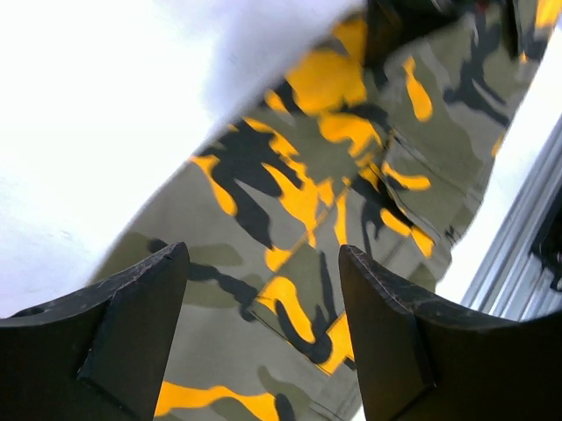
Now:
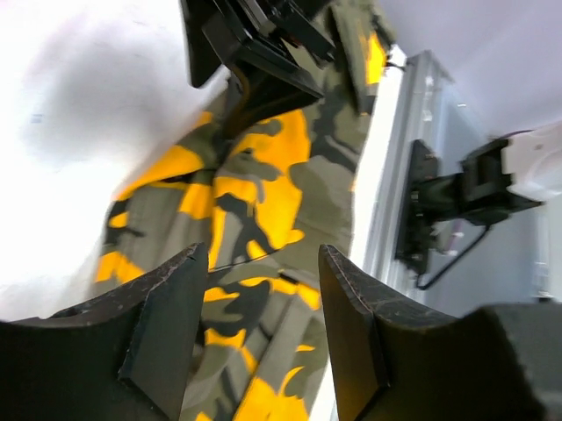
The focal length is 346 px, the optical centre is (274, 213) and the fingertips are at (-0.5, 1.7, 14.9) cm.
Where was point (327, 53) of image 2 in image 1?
out of view
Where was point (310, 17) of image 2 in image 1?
out of view
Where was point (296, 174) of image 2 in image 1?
[432, 115]
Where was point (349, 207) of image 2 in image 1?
[486, 168]
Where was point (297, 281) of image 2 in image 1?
[412, 223]
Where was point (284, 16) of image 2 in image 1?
out of view
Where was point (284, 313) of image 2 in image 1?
[393, 252]
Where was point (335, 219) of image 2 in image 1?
[469, 175]
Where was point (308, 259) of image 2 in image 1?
[430, 208]
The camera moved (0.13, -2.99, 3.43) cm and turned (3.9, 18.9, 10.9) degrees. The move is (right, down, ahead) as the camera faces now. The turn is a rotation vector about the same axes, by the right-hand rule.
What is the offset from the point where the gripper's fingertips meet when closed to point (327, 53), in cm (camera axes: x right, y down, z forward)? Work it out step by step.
Match in image 1: out of view, so can't triangulate
Depth by eye: about 20.1 cm
Right of the camera = (x - centre x) * depth / focal length = (327 - 274) * 20.1 / 346 = 3.1 cm
Down from the camera = (y - centre y) * depth / focal length = (53 - 213) * 20.1 / 346 = -9.3 cm
Offset = (right, down, depth) - fingertips = (3.1, -9.3, 20.1) - (-0.5, 1.7, 14.9) = (3.6, -11.0, 5.2) cm
Between the fingers? no
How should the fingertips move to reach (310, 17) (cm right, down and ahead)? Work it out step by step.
Match in image 1: out of view, so can't triangulate
Depth by eye: about 17.6 cm
Right of the camera = (x - centre x) * depth / focal length = (310 - 274) * 17.6 / 346 = 1.8 cm
Down from the camera = (y - centre y) * depth / focal length = (17 - 213) * 17.6 / 346 = -10.0 cm
Offset = (right, down, depth) - fingertips = (1.8, -10.0, 17.6) - (-0.5, 1.7, 14.9) = (2.3, -11.7, 2.7) cm
Between the fingers? no
